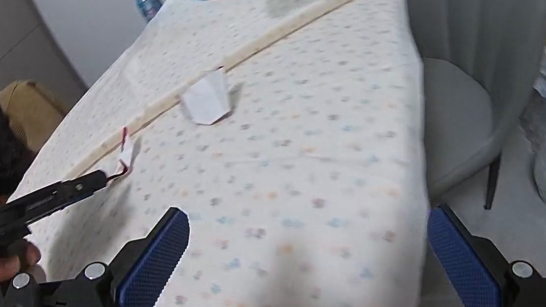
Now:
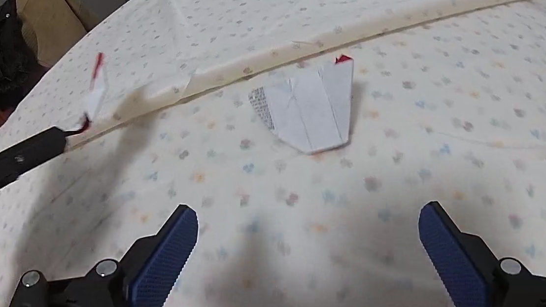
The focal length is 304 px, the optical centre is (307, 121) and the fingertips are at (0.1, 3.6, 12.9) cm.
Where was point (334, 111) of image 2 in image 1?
[218, 96]
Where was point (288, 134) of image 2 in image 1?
[199, 117]
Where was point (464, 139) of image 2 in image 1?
[301, 88]
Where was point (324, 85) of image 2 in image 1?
[210, 84]
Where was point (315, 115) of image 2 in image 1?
[209, 101]
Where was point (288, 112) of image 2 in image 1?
[195, 105]
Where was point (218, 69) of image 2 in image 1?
[160, 99]
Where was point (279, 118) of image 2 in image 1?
[192, 110]
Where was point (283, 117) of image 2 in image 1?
[194, 109]
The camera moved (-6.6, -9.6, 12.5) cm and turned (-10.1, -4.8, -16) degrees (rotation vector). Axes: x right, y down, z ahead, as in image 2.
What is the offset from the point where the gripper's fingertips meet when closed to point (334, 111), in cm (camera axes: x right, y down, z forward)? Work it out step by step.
Match in image 1: (218, 96)
Lens distortion: small
Corrected for the turn = (218, 96) rotated by (10.1, 4.8, 16) degrees = (260, 22)
Shift in y = 22 − 111 = -89 px
Pixels from centre = 22 − 121 = -99 px
Depth = (focal length × move down − pixels from centre × move ahead) ÷ shift = (304 × (-9.6) − (-99) × 12.5) ÷ (-89) = (-2918.4 − (-1237.5)) ÷ (-89) = -1680.9 ÷ (-89) = 18.9 cm
Right of the camera = (x − centre x) × depth ÷ focal length = (334 − 307) × 18.9 ÷ 304 = 1.7 cm
Down from the camera = (y − centre y) × depth ÷ focal length = (111 − 121) × 18.9 ÷ 304 = -0.6 cm
Offset = (right, down, depth) − fingertips = (1.7, -0.6, 18.9) − (0.1, 3.6, 12.9) = (1.6, -4.2, 6.0) cm
If I closed now, would that point be between the fingertips? no
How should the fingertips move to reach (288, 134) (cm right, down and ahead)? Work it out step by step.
Match in image 1: (199, 117)
Lens distortion: small
Corrected for the turn = (199, 117) rotated by (10.1, 4.8, 16) degrees = (237, 38)
Shift in y = 38 − 134 = -96 px
Pixels from centre = 38 − 121 = -83 px
Depth = (focal length × move down − pixels from centre × move ahead) ÷ shift = (304 × (-9.6) − (-83) × 12.5) ÷ (-96) = (-2918.4 − (-1037.5)) ÷ (-96) = -1880.9 ÷ (-96) = 19.6 cm
Right of the camera = (x − centre x) × depth ÷ focal length = (288 − 307) × 19.6 ÷ 304 = -1.2 cm
Down from the camera = (y − centre y) × depth ÷ focal length = (134 − 121) × 19.6 ÷ 304 = 0.8 cm
Offset = (right, down, depth) − fingertips = (-1.2, 0.8, 19.6) − (0.1, 3.6, 12.9) = (-1.3, -2.8, 6.7) cm
If I closed now, would that point be between the fingertips? no
